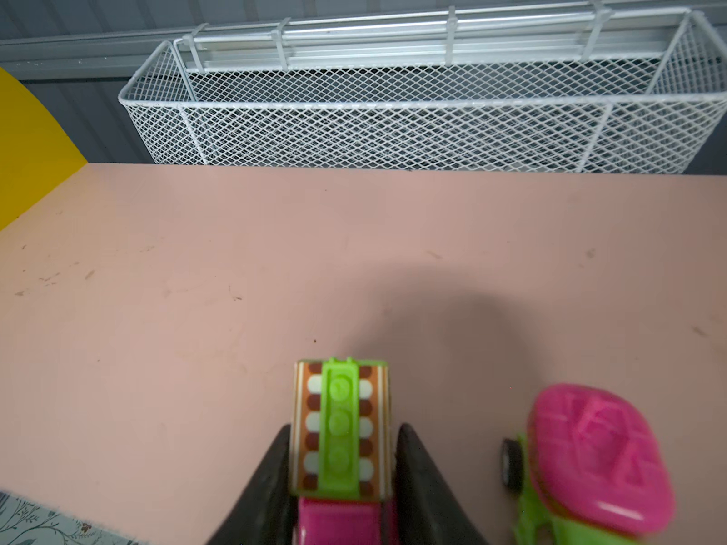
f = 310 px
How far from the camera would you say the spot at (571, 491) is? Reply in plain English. The distance between the lens and the spot at (571, 491) is 2.8 inches.
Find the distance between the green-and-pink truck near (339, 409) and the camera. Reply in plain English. The camera sees the green-and-pink truck near (339, 409) at a depth of 2.9 inches.
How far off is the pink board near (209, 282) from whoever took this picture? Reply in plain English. The distance from the camera to the pink board near (209, 282) is 6.3 inches.
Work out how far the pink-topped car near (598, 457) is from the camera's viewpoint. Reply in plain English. Seen from the camera, the pink-topped car near (598, 457) lies at a depth of 2.9 inches.
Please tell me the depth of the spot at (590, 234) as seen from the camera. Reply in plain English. The camera is separated from the spot at (590, 234) by 6.3 inches.
